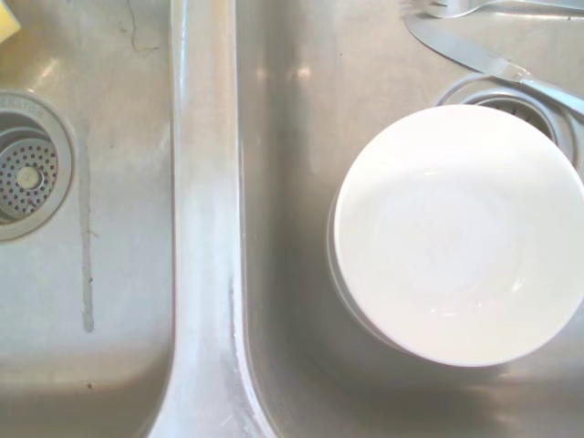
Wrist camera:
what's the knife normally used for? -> It's used for cutting or spreading food.
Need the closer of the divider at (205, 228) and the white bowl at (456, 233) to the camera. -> The nearer one is the divider.
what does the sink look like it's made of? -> Stainless steel
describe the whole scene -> A double-basin sink seen from above, with a raised divider between the two basins. The right basin has stacked white dishes partly over the drain, plus a knife and a fork near the top. The left basin has a drain with a perforated strainer and a bit of something yellow in the top corner.
